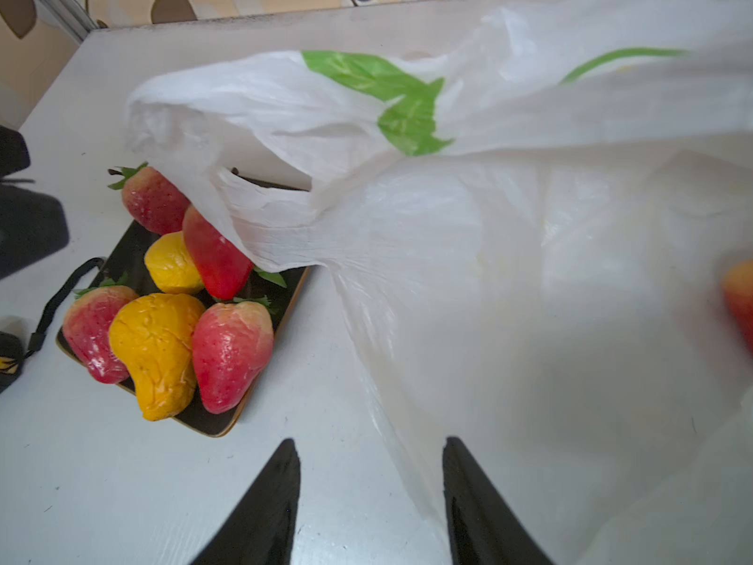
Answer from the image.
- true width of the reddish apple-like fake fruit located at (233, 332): 5.3 cm.
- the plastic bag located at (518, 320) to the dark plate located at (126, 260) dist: 36.2 cm.
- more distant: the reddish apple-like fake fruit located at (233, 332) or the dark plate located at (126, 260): The dark plate.
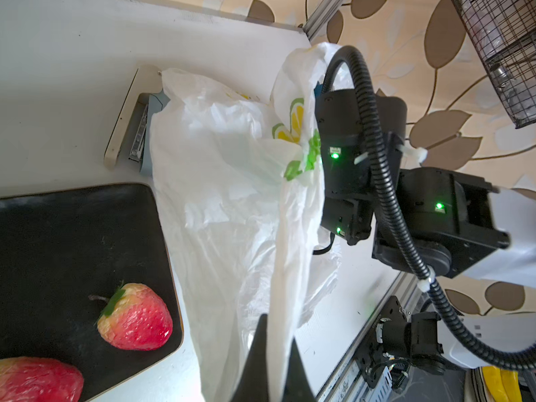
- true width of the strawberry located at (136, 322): 7.2 cm.
